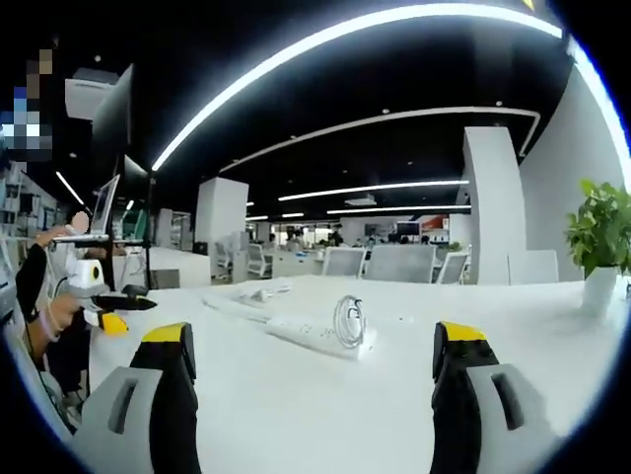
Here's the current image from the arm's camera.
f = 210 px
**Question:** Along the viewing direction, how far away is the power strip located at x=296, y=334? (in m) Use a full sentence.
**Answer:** The z-distance from the camera to the power strip located at x=296, y=334 is 0.350 m.

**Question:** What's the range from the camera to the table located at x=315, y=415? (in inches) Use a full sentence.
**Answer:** The table located at x=315, y=415 has a depth from the camera of 6.3 in.

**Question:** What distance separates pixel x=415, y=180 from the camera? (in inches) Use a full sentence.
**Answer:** From the viewpoint of this photo, pixel x=415, y=180 is 165.4 in away.

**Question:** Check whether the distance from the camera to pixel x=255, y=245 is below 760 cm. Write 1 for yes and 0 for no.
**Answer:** 1

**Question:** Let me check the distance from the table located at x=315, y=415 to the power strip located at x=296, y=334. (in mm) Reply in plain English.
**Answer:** Straight-line distance, the table located at x=315, y=415 to the power strip located at x=296, y=334: 194 mm.

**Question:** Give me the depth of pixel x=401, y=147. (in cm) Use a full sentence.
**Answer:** From the viewpoint of this photo, pixel x=401, y=147 is 311.0 cm away.

